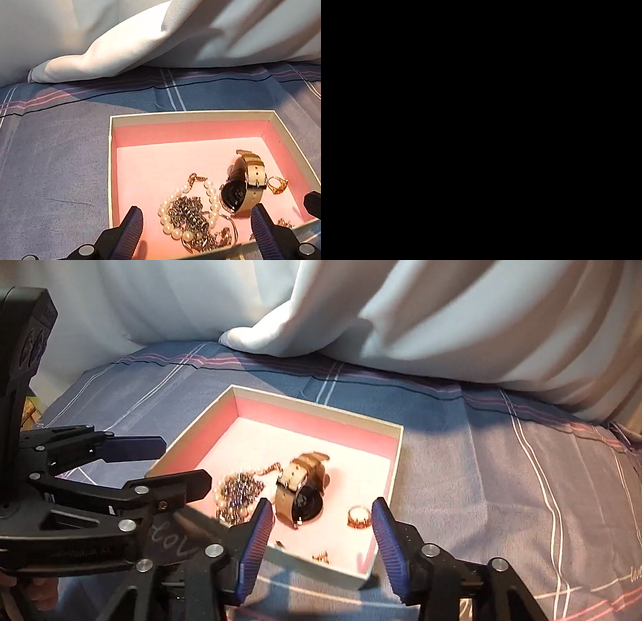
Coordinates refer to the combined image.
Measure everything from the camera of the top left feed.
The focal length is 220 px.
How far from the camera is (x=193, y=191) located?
0.21m

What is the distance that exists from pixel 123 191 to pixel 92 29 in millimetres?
281

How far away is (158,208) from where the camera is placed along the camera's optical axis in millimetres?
197

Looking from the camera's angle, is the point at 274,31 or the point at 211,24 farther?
the point at 274,31

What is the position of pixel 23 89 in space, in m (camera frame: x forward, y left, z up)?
(0.356, 0.273, 0.086)

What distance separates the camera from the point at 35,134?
0.909 ft

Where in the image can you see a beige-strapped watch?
(245,187)

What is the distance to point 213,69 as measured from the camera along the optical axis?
0.38 m

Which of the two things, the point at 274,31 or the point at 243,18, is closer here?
the point at 243,18

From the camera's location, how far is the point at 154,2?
262 millimetres

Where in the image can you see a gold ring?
(278, 185)

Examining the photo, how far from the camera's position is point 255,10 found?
0.23 m

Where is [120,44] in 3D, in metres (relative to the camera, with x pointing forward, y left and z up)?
(0.244, 0.051, 0.104)

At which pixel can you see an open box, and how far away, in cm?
(194, 115), 23.4 cm

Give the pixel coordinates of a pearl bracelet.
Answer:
[175,219]

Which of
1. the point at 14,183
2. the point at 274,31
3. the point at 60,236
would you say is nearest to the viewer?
the point at 60,236

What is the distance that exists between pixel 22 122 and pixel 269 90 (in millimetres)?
426

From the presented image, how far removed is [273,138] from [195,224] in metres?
0.15

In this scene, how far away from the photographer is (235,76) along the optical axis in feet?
1.20

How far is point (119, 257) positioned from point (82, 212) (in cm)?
13.0

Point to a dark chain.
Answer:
[194,218]

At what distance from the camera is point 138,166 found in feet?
0.77
